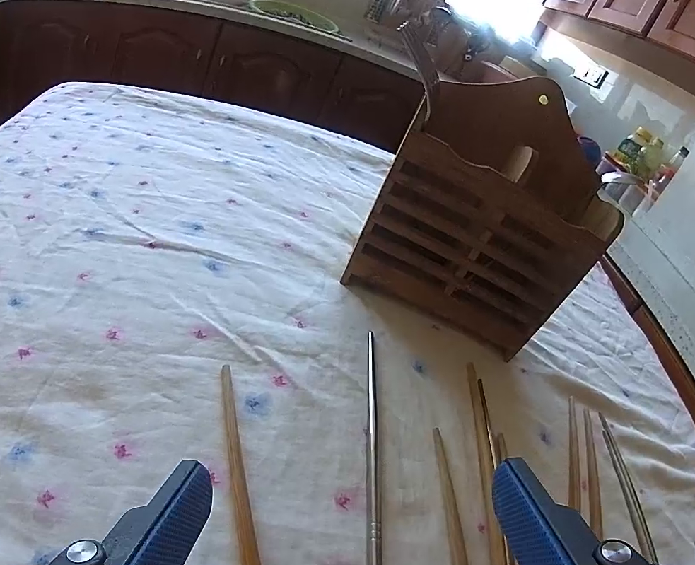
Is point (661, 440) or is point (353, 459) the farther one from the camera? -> point (661, 440)
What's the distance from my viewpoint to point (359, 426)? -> 0.207 m
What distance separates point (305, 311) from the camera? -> 0.258 m
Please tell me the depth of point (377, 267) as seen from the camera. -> 0.289 m
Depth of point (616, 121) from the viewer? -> 1.239 m
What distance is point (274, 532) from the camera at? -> 0.149 m
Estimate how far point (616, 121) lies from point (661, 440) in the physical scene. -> 1.333 m
